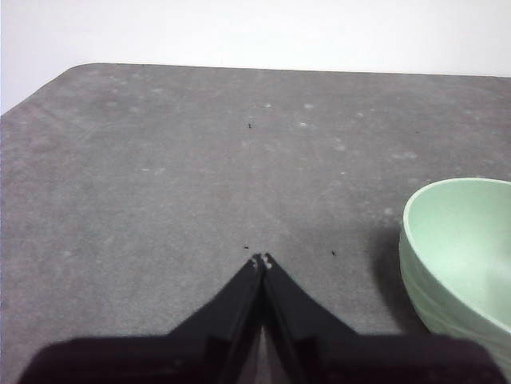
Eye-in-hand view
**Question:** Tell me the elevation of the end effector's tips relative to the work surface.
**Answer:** To bring its tips level with the work surface, the hand must descend 115 mm.

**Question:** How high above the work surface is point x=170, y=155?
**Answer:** Measured up from the work surface, point x=170, y=155 is at 0 mm.

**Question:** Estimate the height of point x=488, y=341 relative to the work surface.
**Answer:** Measured up from the work surface, point x=488, y=341 is at 61 mm.

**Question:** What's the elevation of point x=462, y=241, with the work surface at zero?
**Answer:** Point x=462, y=241 is 29 mm above the work surface.

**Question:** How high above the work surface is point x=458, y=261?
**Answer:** Measured up from the work surface, point x=458, y=261 is at 17 mm.

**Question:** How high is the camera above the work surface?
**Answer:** The lens's height over the work surface is 211 mm.

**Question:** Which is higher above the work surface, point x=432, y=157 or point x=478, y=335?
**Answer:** Of point x=432, y=157 and point x=478, y=335, point x=478, y=335 is higher.

